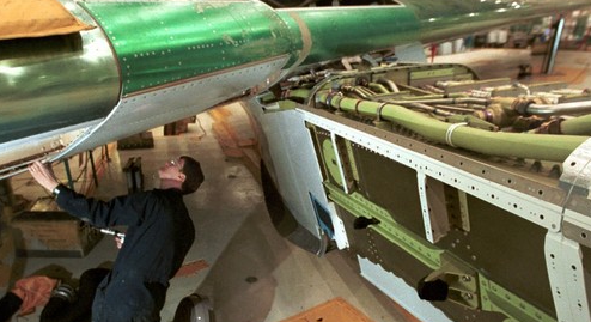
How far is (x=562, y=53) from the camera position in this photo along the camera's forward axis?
12233 mm

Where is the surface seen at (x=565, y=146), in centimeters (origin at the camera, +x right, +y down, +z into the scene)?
(115, -7, 165)

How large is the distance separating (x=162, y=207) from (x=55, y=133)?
1.08 m

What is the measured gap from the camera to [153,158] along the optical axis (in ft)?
28.2

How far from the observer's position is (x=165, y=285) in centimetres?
282

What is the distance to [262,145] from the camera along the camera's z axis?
5381 mm

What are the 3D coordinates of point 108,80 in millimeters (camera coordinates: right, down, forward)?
(-1143, -486, 1938)

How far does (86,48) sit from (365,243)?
9.36 ft

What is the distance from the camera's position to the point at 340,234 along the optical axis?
156 inches

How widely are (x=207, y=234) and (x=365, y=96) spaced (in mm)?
3524

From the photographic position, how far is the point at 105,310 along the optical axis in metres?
2.51

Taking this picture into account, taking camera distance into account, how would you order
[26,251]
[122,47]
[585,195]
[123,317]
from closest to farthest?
1. [585,195]
2. [122,47]
3. [123,317]
4. [26,251]

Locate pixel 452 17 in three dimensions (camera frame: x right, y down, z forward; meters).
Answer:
(2.83, -2.67, 6.69)

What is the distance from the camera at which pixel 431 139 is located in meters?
2.44

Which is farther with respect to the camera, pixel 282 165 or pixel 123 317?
pixel 282 165

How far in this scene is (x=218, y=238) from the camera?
538 cm

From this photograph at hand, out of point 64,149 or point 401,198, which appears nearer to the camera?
point 64,149

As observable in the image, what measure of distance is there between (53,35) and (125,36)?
46 centimetres

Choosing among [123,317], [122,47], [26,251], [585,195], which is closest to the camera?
[585,195]

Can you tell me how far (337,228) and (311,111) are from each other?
1369mm

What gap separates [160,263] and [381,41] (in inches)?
166

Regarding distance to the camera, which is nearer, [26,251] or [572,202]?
[572,202]

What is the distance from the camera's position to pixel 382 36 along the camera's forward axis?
16.7 feet
